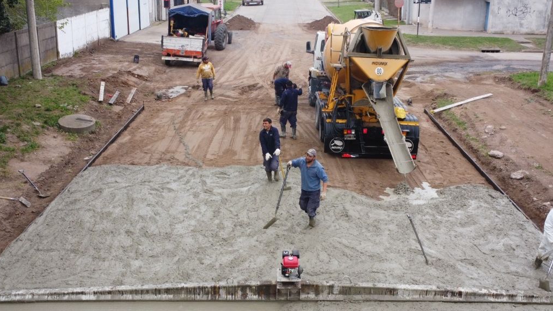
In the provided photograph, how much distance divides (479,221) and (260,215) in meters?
4.10

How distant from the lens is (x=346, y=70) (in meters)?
13.3

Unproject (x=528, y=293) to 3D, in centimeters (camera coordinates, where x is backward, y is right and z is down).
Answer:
(-821, 361, 199)

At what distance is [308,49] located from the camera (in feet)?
61.5

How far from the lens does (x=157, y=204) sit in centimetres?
1107

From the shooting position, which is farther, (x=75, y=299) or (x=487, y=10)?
(x=487, y=10)

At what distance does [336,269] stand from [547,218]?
10.8ft

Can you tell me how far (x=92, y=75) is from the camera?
2136 centimetres

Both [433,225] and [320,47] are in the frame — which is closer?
[433,225]

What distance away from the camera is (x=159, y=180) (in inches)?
488

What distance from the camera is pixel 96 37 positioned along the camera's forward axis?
29202 millimetres

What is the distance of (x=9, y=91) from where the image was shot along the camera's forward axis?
1802 centimetres

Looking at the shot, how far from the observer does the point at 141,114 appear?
18.4 metres

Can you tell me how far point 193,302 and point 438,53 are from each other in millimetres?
26071

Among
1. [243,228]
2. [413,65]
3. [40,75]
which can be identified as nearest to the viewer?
[243,228]

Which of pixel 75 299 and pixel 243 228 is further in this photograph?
pixel 243 228

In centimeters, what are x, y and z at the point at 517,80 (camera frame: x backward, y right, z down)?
(-2191, 916, -284)

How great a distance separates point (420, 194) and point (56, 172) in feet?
27.3

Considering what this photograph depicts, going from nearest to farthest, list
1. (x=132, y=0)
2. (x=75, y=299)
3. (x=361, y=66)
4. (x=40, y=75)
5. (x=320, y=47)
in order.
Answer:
(x=75, y=299), (x=361, y=66), (x=320, y=47), (x=40, y=75), (x=132, y=0)

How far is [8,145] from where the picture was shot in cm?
1395

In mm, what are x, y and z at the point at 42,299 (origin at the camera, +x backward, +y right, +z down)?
(-8033, -3296, 2026)

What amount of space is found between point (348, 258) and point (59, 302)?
4382 mm

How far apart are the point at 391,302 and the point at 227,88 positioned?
48.3ft
